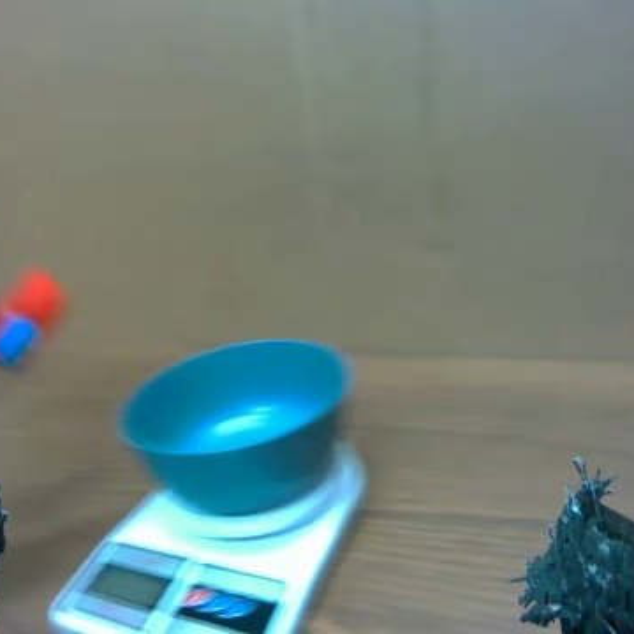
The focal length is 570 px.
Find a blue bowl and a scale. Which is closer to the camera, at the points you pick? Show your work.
Blue bowl: at (233, 416), depth: about 48.6 cm
Scale: at (189, 571), depth: about 36.3 cm
Depths: 36.3 < 48.6
Closer: scale
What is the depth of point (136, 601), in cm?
35.1
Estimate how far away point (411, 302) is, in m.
0.644
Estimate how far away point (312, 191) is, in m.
0.651
